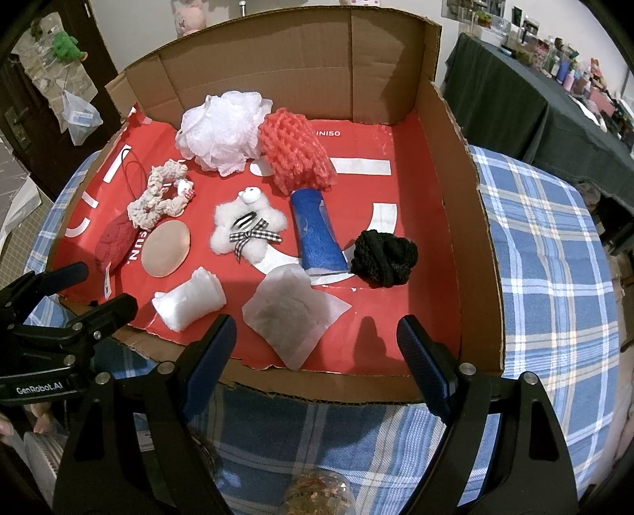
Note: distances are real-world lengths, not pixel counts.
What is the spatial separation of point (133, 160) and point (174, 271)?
0.177m

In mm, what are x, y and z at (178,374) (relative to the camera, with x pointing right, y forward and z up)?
(-46, 65, -41)

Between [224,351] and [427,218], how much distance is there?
156 mm

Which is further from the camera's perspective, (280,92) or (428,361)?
(280,92)

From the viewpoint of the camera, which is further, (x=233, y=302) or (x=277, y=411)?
(x=233, y=302)

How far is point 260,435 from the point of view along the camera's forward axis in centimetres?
12.2

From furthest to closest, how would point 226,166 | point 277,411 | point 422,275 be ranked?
point 226,166 > point 422,275 > point 277,411

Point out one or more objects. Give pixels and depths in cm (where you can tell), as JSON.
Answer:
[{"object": "shallow brown cardboard tray", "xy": [448, 198], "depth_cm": 14.1}, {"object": "coral mesh sponge", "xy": [295, 153]}]

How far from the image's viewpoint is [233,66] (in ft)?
0.632

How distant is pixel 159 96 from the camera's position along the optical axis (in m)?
0.216

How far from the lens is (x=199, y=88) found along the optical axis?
21.5 centimetres

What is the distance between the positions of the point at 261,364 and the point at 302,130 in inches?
6.78

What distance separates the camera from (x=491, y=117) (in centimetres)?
52.7

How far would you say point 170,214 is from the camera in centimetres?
20.0

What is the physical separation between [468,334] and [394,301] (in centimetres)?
6.1

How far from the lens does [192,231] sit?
7.75 inches

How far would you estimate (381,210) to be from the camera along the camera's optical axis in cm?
19.2

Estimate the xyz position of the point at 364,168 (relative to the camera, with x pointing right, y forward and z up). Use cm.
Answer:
(4.6, 21.5, 7.8)
